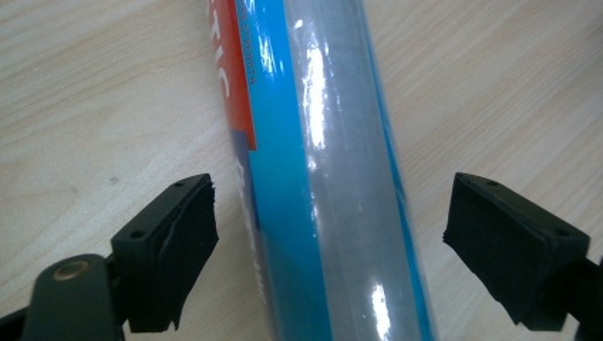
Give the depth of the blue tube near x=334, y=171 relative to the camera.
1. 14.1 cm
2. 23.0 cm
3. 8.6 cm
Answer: 3. 8.6 cm
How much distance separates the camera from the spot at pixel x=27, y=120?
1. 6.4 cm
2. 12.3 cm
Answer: 2. 12.3 cm
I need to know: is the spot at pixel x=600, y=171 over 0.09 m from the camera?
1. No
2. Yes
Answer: 2. Yes
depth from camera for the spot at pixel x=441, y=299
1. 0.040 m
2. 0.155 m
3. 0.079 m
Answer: 2. 0.155 m
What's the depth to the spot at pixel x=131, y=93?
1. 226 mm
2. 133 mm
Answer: 2. 133 mm
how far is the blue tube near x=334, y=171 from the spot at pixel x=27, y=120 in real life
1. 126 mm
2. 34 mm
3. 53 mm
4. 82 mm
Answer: 1. 126 mm
